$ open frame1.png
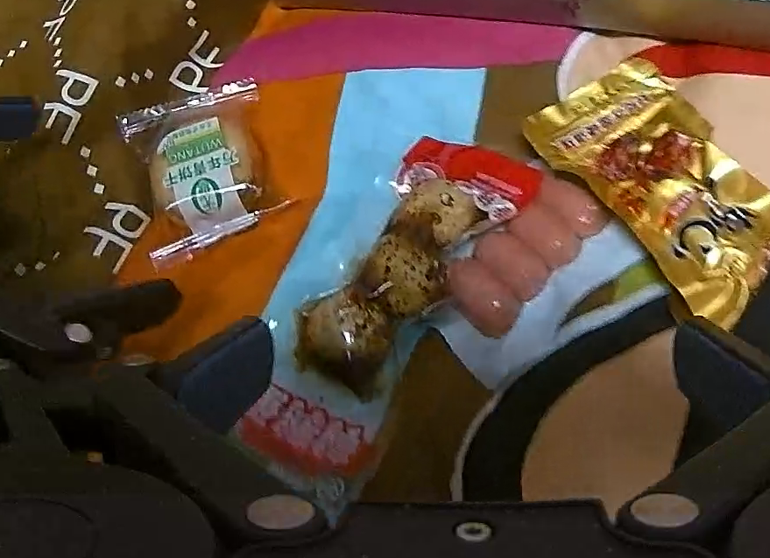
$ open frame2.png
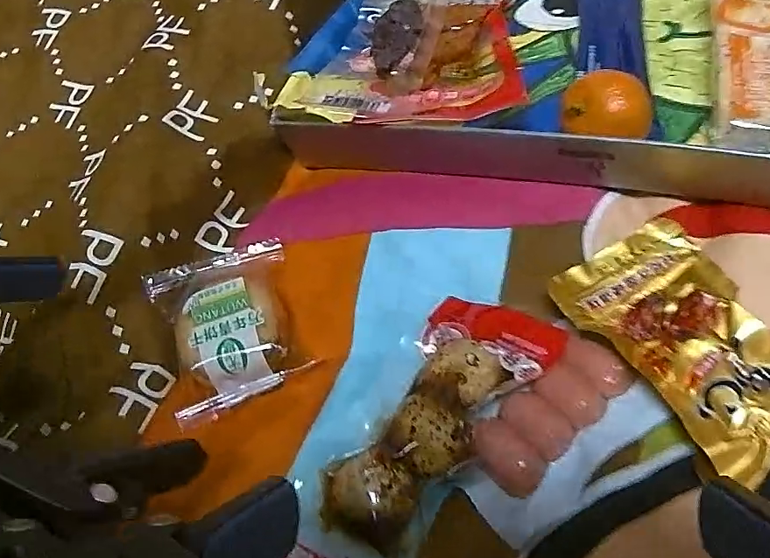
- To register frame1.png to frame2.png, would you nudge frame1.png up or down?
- Down.
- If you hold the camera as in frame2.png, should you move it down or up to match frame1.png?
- Down.
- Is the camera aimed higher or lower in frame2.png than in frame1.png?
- Higher.
